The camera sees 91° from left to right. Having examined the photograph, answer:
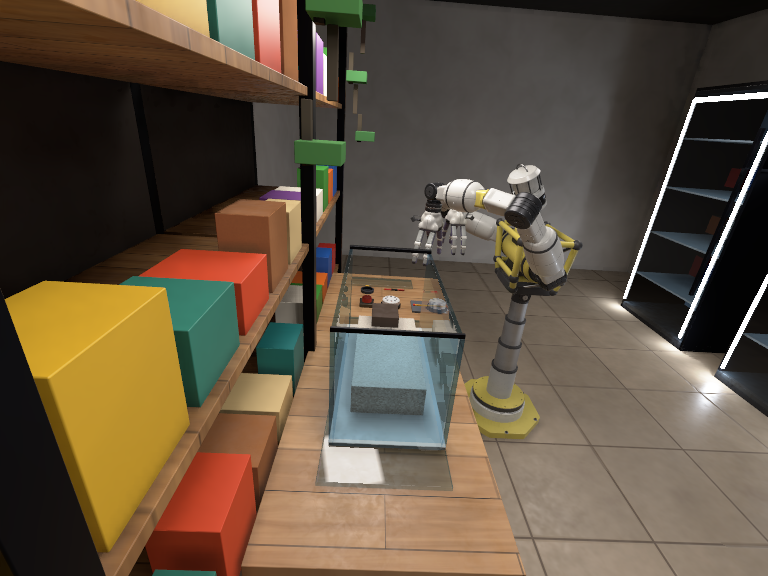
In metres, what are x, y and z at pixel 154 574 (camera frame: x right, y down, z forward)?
(-0.451, 0.563, 0.743)

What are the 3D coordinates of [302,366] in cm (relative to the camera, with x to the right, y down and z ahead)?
(-35.6, 34.3, 165.1)

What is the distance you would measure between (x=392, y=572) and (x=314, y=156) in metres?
1.001

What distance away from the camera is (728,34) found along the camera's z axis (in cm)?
431.7

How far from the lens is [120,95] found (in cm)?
124.2

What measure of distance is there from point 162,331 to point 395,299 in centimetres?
170.7

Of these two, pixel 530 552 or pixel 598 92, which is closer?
pixel 530 552

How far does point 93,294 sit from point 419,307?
1799 mm

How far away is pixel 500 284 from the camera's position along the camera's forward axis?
16.297 ft

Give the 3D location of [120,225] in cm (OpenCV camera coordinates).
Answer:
(-89.1, -21.1, 127.9)

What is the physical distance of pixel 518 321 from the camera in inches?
93.87

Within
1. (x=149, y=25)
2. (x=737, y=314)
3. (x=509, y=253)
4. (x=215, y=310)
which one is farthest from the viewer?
(x=737, y=314)

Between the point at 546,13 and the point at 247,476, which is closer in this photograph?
the point at 247,476

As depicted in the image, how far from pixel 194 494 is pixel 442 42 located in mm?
5196

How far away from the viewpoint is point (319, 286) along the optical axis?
84.61 inches

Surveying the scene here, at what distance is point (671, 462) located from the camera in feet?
7.812

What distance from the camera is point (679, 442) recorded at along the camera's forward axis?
2.546m

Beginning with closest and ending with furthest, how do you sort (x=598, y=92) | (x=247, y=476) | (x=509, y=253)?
1. (x=247, y=476)
2. (x=509, y=253)
3. (x=598, y=92)

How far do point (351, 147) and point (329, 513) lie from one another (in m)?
4.735

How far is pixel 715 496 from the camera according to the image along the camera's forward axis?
2.171m

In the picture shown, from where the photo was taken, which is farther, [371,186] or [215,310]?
[371,186]

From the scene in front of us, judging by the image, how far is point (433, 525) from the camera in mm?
1006

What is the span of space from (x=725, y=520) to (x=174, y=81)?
10.511 ft
